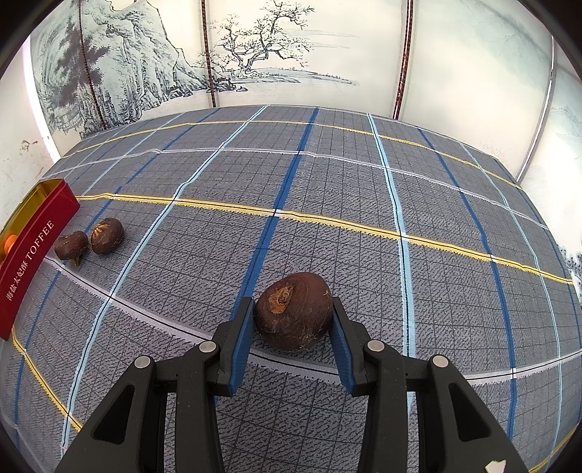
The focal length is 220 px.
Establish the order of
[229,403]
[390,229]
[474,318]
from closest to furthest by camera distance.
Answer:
[229,403], [474,318], [390,229]

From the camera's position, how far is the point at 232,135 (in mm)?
287

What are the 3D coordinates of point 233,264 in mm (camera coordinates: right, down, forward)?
(-38, 12, 147)

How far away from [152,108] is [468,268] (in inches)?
32.60

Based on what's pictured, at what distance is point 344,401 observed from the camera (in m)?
0.091

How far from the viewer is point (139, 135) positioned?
347 mm

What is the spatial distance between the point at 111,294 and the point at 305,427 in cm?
16.0

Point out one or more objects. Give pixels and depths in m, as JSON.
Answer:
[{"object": "dark brown fruit", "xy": [293, 311], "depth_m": 0.097}]

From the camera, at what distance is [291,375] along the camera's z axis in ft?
0.333

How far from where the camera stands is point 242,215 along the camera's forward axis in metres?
0.177

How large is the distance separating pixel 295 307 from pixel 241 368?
0.036 meters

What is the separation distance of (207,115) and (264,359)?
44.8 cm

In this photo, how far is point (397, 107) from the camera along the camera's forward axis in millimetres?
416

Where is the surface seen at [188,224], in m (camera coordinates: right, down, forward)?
(-0.085, -0.019, 0.172)

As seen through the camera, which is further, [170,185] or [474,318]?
[170,185]

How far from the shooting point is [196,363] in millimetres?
66

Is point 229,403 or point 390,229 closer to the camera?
point 229,403

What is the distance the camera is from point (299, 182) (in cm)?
20.5
